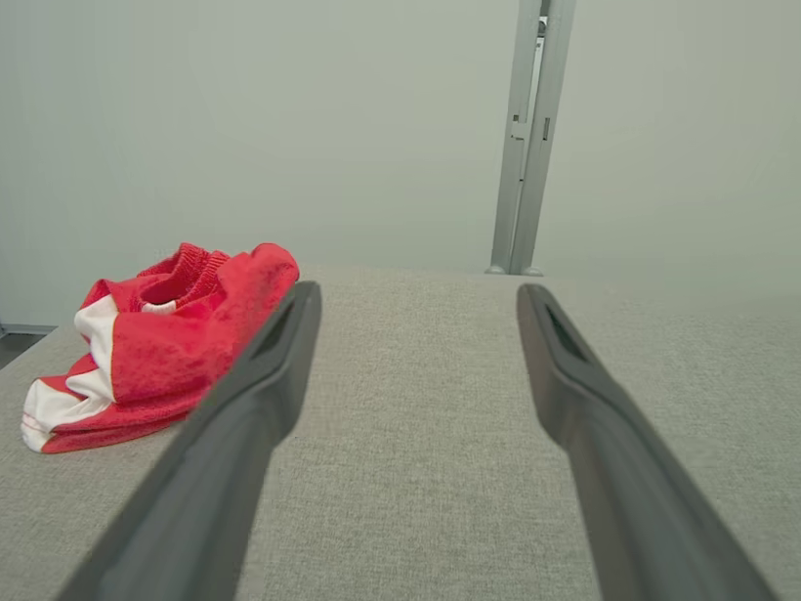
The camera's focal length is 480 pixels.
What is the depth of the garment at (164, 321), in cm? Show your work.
Physical span ~ 17.1 cm
Edge pixels: (68, 450), (217, 252)
Apparent span = sqrt((217 - 68)**2 + (450 - 252)**2) = 248 px
Depth = focal length * physical span / apparent span = 480 * 17.1 / 248 = 33.1 cm
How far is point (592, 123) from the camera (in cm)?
75.4
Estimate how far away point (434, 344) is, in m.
0.39
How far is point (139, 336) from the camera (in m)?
0.30
